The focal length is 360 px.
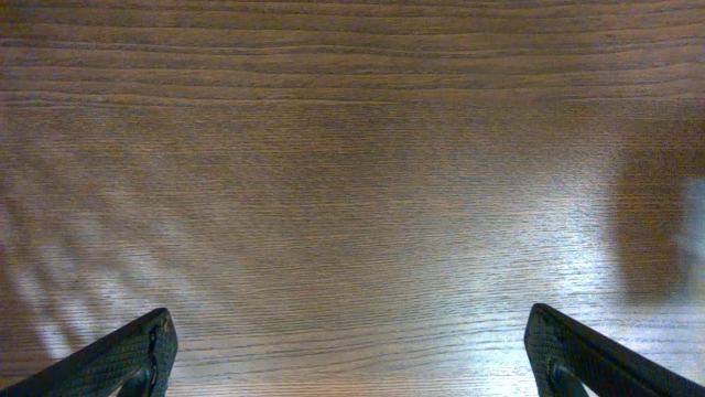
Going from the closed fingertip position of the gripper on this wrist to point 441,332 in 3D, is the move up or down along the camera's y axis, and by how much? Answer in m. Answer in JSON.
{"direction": "down", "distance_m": 0.050}

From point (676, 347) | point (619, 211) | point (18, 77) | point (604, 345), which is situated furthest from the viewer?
point (676, 347)

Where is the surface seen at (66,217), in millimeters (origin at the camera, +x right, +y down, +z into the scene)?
(-157, 10, 193)

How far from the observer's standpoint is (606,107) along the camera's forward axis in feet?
0.603

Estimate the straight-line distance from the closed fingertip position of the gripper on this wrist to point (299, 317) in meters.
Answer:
0.133

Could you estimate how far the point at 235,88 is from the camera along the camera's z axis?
175 millimetres

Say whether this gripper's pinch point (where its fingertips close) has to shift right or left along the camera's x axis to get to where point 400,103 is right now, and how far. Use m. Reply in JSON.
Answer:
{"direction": "right", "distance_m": 0.024}

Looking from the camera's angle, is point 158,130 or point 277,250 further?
point 277,250

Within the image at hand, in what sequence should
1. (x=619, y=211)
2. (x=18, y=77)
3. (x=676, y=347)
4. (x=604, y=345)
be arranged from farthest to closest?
(x=676, y=347)
(x=619, y=211)
(x=18, y=77)
(x=604, y=345)

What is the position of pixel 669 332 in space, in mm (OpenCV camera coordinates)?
(207, 87, 232)

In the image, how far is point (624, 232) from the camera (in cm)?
20.7

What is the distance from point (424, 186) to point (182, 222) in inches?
5.28

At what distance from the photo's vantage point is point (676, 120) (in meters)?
0.187

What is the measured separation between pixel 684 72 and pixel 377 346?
0.738 ft

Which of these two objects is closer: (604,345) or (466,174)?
(604,345)

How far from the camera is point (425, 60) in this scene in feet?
0.570

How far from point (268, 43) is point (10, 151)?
144 mm

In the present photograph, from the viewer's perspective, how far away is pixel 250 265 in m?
0.206

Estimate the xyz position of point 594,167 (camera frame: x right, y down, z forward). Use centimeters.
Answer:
(13.1, -1.8, 19.4)

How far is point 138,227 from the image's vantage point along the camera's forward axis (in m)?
0.196

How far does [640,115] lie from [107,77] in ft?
0.888

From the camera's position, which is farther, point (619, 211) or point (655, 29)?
point (619, 211)

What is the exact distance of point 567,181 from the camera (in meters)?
0.196

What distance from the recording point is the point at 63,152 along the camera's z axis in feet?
0.596

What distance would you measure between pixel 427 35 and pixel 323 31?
1.96 inches

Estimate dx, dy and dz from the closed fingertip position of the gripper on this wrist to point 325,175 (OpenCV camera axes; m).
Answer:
(-0.014, -0.046, 0.095)

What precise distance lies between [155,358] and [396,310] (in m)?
0.155
